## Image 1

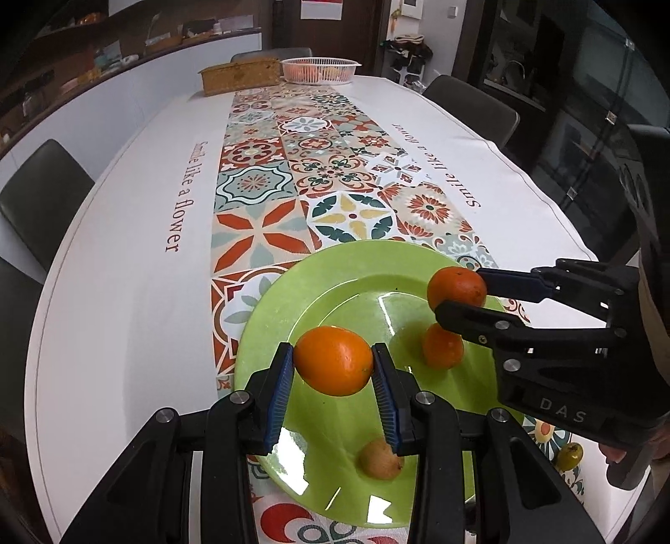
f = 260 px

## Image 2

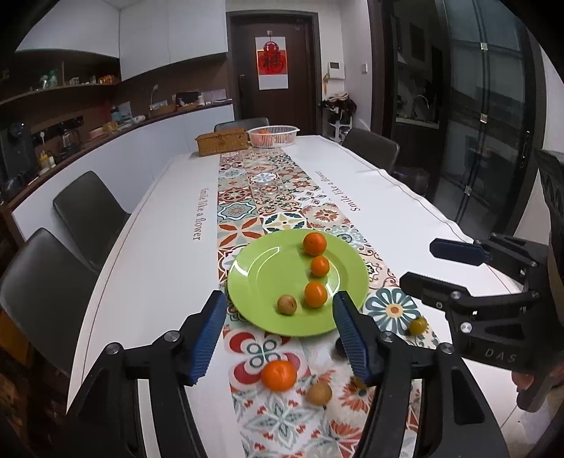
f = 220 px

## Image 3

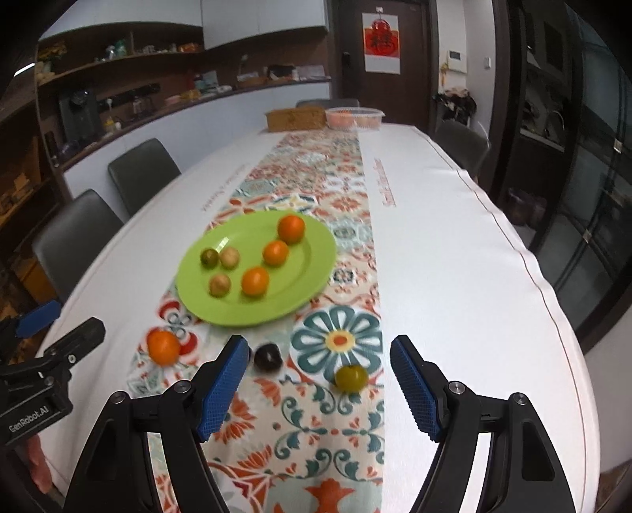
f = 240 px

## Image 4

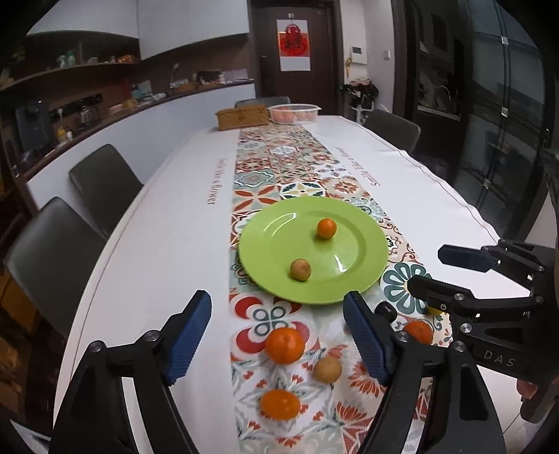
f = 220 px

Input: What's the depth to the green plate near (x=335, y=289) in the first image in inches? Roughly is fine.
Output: 8 inches
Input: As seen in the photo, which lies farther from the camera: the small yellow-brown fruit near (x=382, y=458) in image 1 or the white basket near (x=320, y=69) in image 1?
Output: The white basket
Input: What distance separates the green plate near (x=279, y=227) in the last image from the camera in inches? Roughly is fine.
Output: 14 inches
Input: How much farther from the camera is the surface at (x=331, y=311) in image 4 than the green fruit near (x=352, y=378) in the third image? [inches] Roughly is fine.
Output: 2 inches
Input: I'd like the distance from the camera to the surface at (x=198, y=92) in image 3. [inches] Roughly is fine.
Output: 63 inches
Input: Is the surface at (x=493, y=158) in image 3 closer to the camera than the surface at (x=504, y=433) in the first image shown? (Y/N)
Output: N
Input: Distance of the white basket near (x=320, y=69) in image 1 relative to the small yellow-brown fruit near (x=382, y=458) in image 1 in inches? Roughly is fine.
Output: 36 inches
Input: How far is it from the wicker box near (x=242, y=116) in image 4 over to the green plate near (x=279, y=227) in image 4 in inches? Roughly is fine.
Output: 33 inches
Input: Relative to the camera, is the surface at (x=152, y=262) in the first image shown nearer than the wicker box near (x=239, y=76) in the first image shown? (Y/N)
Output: Y
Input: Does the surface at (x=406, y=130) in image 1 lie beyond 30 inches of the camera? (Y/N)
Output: N
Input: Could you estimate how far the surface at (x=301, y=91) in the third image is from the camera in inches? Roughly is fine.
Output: 61 inches
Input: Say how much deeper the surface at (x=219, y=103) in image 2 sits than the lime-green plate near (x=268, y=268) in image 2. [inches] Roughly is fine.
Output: 51 inches
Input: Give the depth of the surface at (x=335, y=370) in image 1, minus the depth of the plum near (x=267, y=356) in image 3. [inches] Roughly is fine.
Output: -4 inches
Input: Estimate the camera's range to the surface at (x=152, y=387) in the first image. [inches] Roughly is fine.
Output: 6 inches
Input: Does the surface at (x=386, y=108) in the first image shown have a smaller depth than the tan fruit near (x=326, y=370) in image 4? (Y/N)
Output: N
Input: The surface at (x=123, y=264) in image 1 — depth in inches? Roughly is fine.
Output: 9 inches
